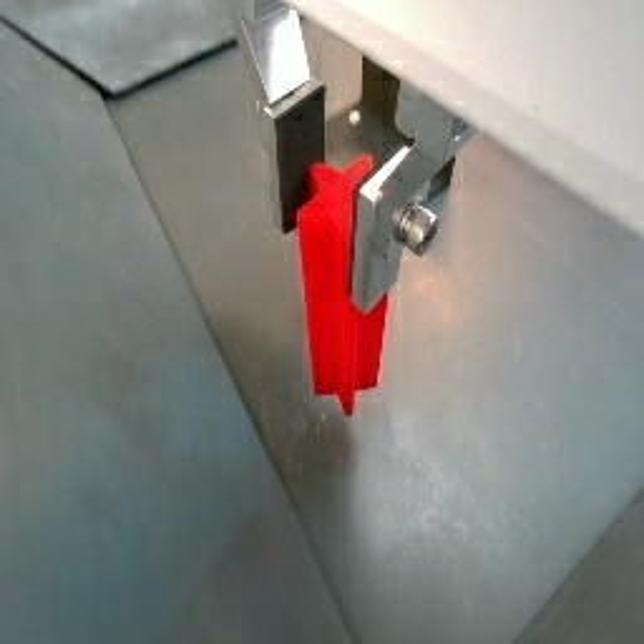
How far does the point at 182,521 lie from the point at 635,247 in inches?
13.78

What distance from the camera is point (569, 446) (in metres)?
0.236

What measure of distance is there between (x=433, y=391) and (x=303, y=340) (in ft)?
0.305

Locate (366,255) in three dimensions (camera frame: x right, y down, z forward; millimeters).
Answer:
(16, -15, 120)

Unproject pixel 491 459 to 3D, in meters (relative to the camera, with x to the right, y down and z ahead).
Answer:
(0.107, 0.062, 0.236)

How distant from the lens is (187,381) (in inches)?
9.12

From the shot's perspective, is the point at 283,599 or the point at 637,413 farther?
the point at 637,413

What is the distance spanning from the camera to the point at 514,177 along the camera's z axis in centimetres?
34.4

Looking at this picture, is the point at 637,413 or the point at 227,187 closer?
the point at 637,413

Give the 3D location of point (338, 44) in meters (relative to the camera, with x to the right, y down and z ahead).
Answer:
(0.028, -0.246, 0.459)

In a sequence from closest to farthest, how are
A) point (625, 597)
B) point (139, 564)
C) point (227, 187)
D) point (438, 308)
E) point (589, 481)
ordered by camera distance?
1. point (139, 564)
2. point (625, 597)
3. point (589, 481)
4. point (438, 308)
5. point (227, 187)

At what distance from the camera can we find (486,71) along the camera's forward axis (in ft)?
0.211

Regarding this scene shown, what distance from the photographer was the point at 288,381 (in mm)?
268

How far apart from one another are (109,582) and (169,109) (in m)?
0.378

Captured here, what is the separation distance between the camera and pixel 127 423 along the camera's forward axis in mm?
189

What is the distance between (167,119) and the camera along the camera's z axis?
16.26 inches

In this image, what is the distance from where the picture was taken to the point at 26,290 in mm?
203

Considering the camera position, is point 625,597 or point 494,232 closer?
point 625,597

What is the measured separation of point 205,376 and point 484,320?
19.4 cm

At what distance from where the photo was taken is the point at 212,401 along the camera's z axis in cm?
23.3

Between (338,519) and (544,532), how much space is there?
11.5cm

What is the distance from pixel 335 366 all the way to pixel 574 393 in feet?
0.565

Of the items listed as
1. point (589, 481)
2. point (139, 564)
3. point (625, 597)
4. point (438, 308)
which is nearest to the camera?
point (139, 564)
